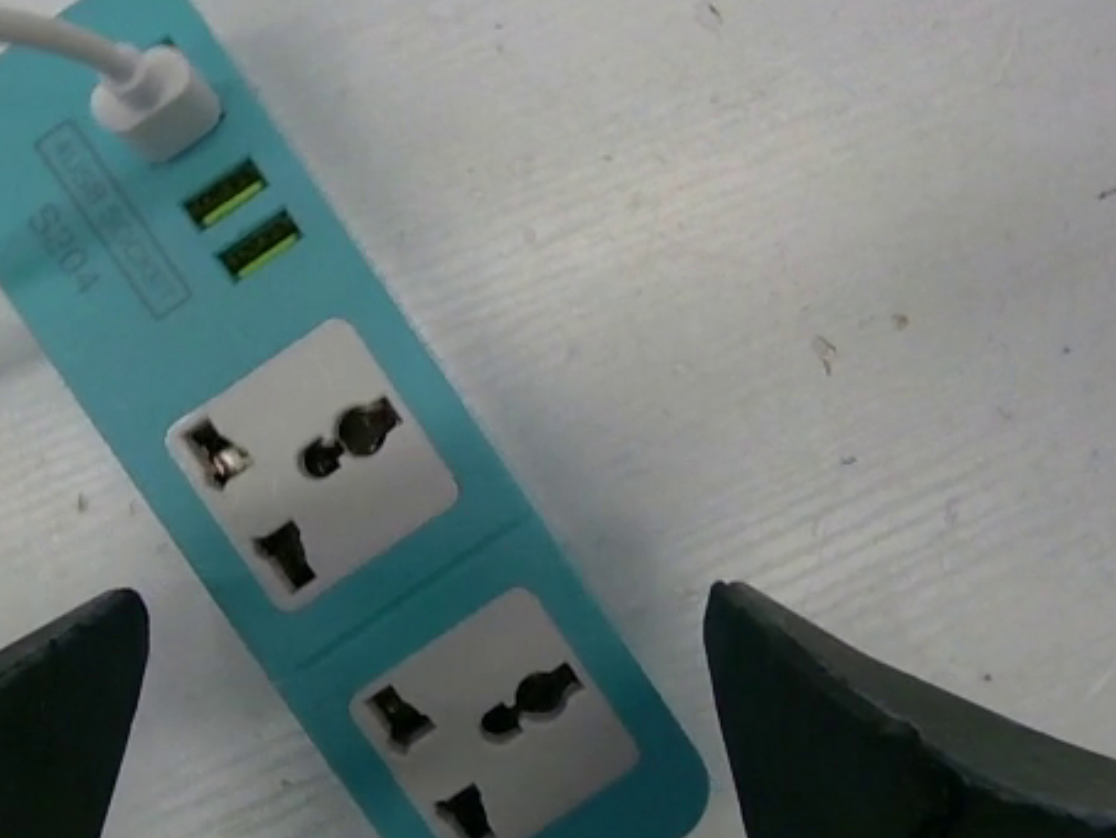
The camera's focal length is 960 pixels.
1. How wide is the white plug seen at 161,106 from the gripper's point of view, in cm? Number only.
1.3
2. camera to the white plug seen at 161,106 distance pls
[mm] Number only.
135
